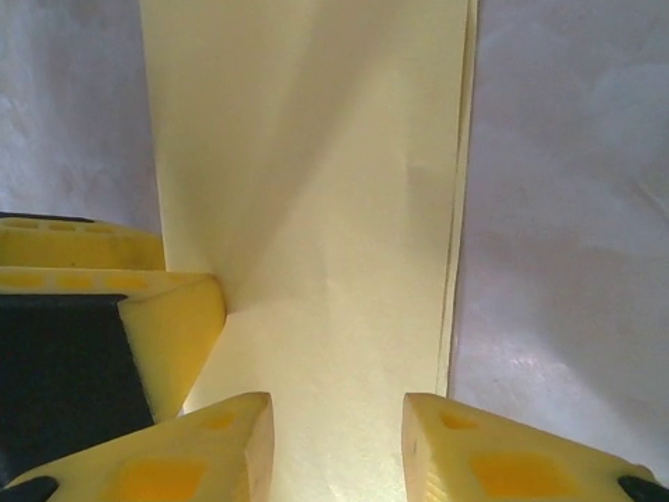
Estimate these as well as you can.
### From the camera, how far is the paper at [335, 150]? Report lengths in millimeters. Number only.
127

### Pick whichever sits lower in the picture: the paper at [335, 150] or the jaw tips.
the jaw tips

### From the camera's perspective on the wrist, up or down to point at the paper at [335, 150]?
up

